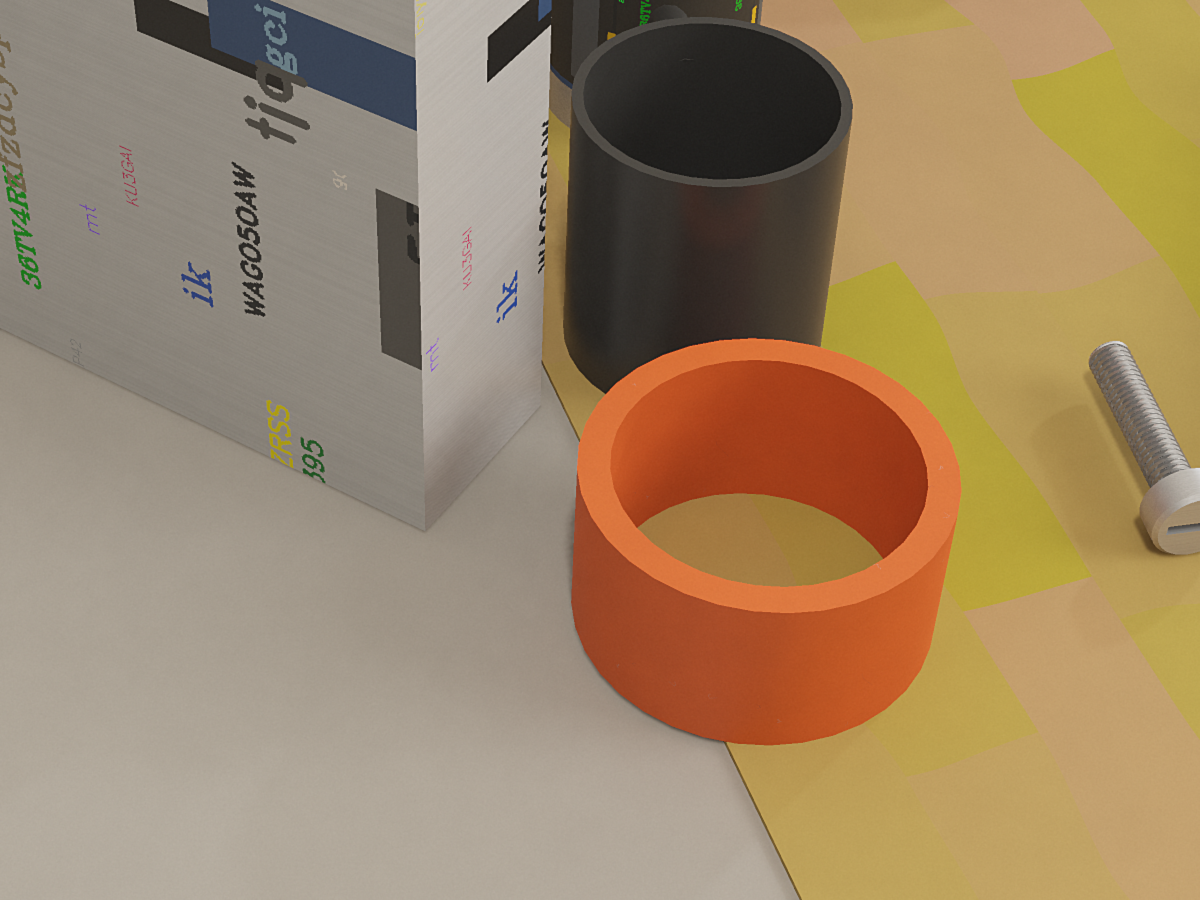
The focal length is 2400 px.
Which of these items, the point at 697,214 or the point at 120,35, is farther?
the point at 697,214

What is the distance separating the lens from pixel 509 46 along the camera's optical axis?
0.552m

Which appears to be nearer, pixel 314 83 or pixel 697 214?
pixel 314 83

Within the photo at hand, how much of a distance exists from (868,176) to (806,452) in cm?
14.3

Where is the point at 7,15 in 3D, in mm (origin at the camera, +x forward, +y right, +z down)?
(581, -144, -105)

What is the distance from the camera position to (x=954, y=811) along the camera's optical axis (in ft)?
1.841

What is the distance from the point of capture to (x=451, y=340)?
1.927 ft

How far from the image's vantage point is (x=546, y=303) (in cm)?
68.3

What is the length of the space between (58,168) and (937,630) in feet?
0.823

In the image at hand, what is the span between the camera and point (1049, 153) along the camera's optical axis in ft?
2.432

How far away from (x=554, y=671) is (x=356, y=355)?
92mm

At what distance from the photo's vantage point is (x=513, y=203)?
587 millimetres

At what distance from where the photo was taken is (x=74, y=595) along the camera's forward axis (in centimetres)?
60.1

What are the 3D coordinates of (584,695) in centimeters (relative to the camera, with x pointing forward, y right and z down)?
(58.4, -0.4, 6.0)

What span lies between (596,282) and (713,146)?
6.5 cm

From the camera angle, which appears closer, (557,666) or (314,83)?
(314,83)

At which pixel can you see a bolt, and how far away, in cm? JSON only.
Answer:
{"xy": [1151, 451], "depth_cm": 62.7}

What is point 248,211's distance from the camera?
22.73 inches
